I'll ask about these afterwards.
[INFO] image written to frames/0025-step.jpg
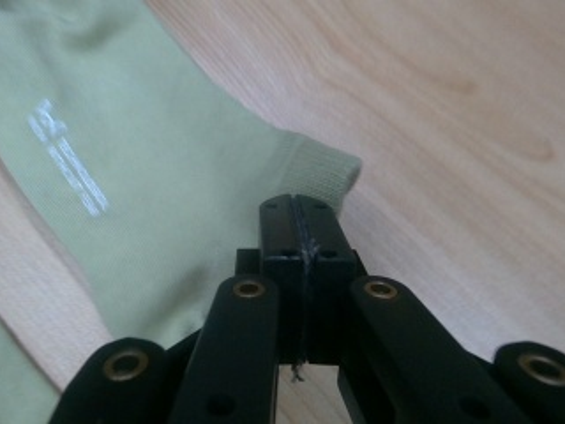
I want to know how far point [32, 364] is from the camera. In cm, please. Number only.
12.3
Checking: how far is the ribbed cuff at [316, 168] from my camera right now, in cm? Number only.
10.1
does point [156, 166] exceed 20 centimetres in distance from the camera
no
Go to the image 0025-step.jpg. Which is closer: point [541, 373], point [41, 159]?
point [541, 373]
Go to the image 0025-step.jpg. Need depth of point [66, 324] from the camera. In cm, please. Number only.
12.8
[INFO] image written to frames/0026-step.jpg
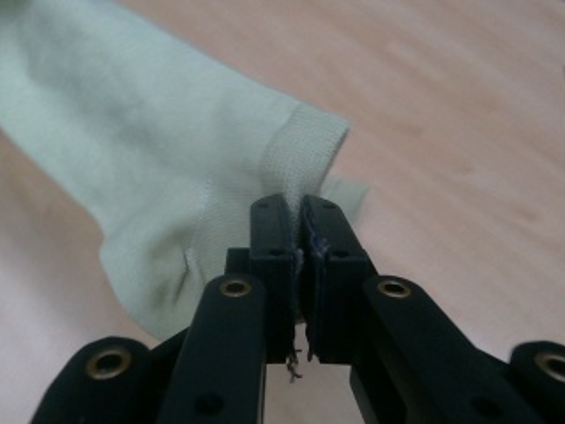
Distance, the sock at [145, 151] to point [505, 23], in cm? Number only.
37.0
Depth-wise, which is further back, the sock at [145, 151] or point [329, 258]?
sock at [145, 151]
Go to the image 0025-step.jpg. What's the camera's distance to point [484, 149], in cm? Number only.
16.6
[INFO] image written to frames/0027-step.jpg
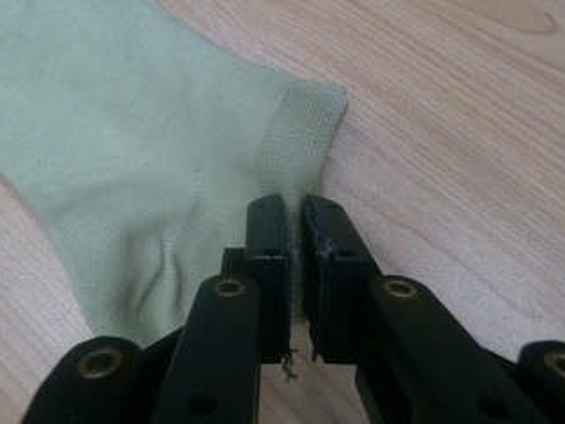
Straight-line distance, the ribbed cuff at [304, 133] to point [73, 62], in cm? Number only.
7.6
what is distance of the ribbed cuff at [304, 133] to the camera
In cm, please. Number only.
10.3
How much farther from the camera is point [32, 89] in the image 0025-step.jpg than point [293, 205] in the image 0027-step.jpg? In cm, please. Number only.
5.0
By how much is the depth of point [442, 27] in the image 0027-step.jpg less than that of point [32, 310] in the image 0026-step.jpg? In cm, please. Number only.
4.3
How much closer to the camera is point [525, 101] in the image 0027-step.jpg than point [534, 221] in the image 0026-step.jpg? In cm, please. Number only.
11.9
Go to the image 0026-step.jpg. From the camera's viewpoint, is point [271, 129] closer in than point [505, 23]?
yes
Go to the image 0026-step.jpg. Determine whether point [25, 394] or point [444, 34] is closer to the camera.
point [25, 394]
